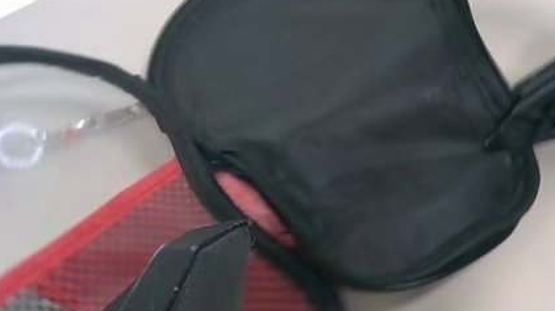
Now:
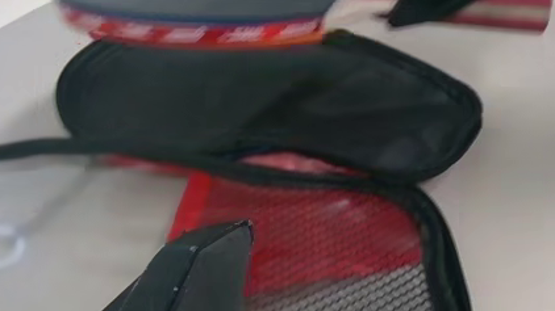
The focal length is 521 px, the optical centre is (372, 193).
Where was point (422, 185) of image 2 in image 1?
out of view
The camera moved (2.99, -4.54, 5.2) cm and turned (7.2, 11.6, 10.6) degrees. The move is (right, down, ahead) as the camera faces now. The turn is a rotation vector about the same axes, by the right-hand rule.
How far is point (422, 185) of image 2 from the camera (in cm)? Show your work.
Match in image 1: out of view, so can't triangulate
Depth ≈ 28.1 cm
